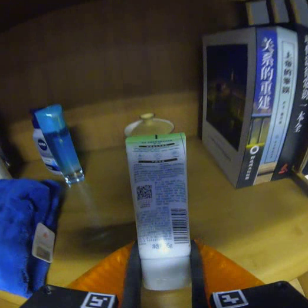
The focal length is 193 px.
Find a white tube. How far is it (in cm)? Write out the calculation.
Pixel: (161, 200)
Edges: (135, 213), (188, 210)
Size in the image = sqrt((188 - 135)**2 + (213 - 210)**2) = 53 px
Real size ~ 3.4 cm
Distance = focal length * real size / size in the image = 193 * 3.4 / 53 = 12.4 cm
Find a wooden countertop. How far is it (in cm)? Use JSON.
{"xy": [255, 224], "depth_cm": 22.3}
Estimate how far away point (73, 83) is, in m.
0.302
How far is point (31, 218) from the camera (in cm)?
16.6
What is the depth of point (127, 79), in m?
0.322
